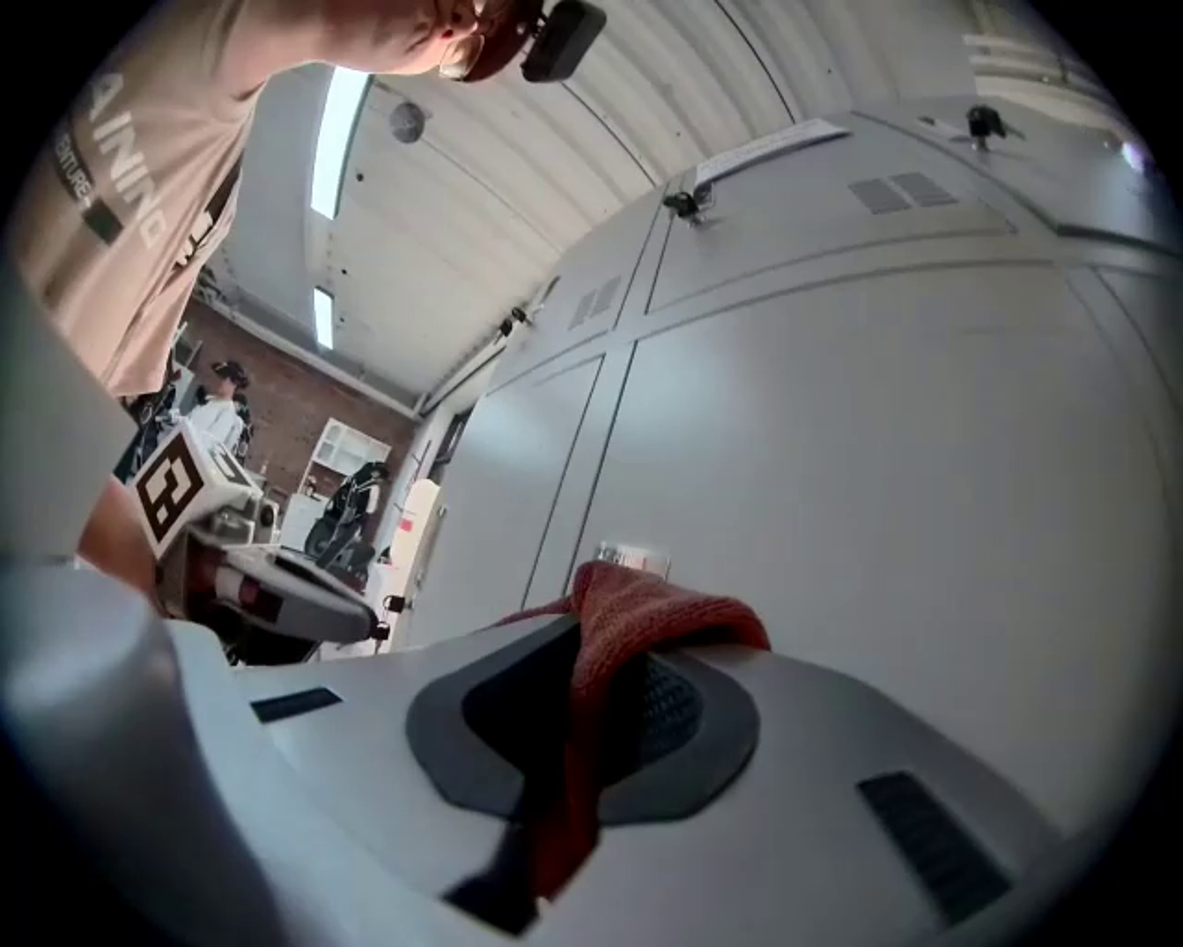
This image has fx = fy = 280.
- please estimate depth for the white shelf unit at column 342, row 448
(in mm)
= 3278
